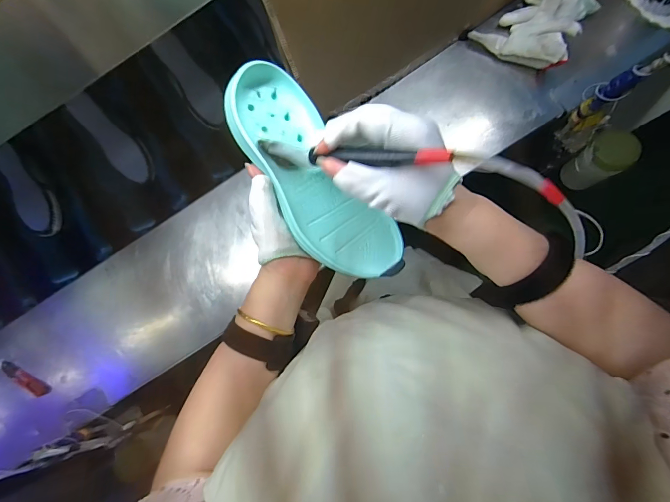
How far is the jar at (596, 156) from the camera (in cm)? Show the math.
Opposite edges: (560, 180), (637, 138)
Physical size ≈ 16.0 cm
Size in the image = √((637 − 560)² + (180 − 138)²) = 88 px
Focal length ≈ 350 px
Depth = focal length × physical size / size in the image = 350 × 16.0 / 88 = 63.6 cm
